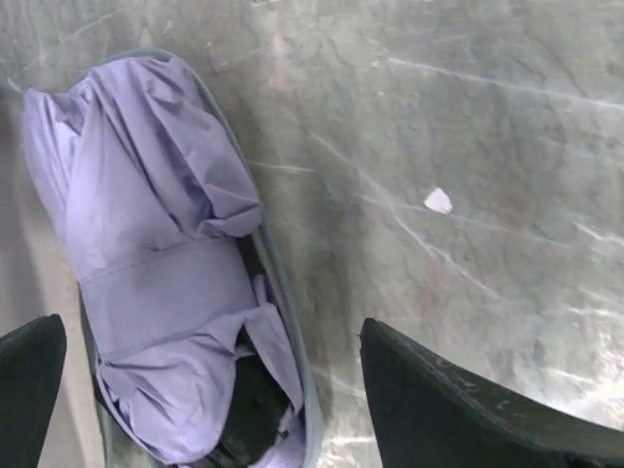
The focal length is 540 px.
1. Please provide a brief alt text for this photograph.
Gripper above purple fabric on scratched surface
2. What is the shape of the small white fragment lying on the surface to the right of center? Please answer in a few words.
Small, irregular and angular
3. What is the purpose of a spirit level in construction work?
A spirit level is used to check whether a surface is truly horizontal or vertical.
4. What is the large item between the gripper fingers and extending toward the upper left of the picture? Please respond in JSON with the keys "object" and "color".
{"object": "bundle of folded fabric", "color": "purple"}
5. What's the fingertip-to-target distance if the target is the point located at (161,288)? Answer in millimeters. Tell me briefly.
Around 34 mm, I'd say.
